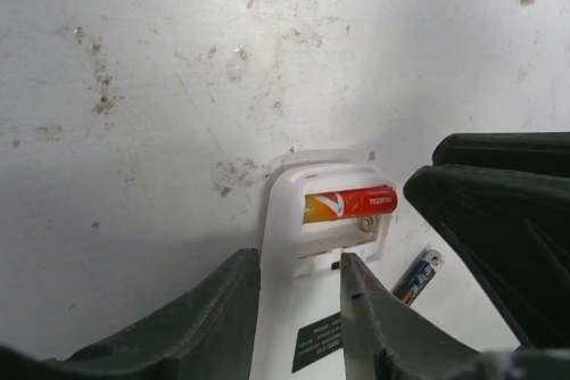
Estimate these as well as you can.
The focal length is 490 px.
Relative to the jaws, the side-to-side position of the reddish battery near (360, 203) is 2 centimetres right.
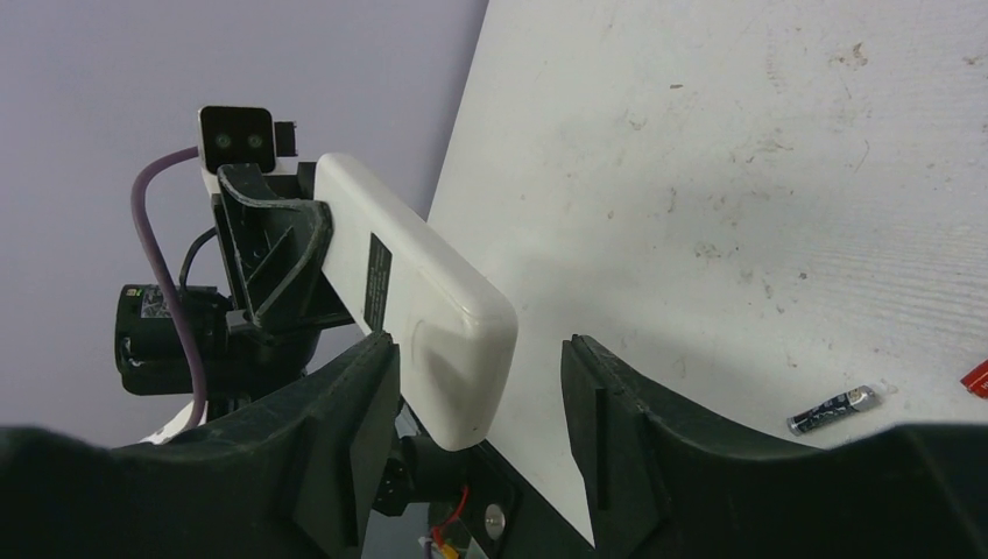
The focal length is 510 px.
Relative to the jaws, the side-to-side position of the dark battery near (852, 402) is 18 centimetres right.
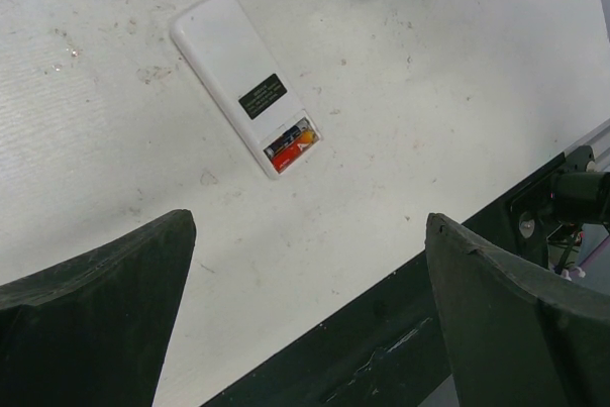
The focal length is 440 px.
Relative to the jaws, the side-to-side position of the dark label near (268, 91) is 4 centimetres left.
